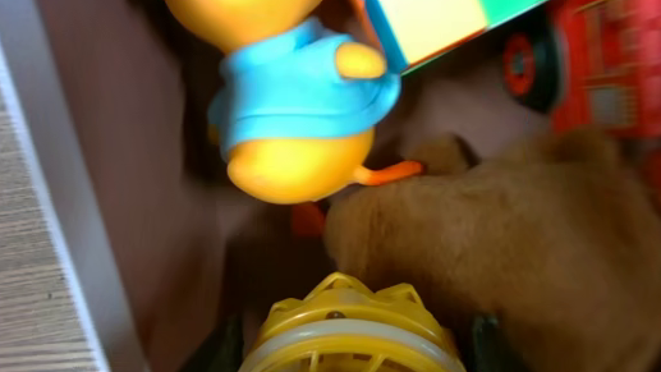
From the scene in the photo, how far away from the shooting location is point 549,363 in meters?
0.099

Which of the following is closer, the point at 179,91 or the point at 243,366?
the point at 243,366

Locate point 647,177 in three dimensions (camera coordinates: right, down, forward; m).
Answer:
(0.093, -0.003, 0.114)

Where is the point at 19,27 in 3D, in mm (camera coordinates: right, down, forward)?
(-60, -31, 85)

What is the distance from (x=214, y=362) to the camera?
0.230 ft

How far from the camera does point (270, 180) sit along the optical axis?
0.124 m

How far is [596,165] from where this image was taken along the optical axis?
0.109m

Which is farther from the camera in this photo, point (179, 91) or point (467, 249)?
point (179, 91)

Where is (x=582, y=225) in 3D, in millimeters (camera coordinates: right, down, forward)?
(68, 11, 106)

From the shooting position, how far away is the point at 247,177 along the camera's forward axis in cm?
12.4

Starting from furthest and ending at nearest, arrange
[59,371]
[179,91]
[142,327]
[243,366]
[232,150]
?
[59,371], [179,91], [232,150], [142,327], [243,366]

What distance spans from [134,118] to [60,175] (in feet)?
0.110

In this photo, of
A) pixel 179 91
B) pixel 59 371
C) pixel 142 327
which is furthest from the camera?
pixel 59 371

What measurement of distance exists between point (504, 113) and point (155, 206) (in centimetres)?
12.8

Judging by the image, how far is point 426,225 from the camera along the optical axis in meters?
0.111

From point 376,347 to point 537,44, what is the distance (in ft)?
0.352

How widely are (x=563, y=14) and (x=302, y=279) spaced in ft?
0.436

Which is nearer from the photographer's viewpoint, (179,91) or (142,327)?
(142,327)

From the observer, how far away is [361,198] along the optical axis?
0.421ft

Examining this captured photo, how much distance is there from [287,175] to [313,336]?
2.34 inches

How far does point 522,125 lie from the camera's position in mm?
156

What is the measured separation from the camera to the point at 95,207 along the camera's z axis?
9.5 centimetres

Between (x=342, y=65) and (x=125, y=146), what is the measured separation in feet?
0.205
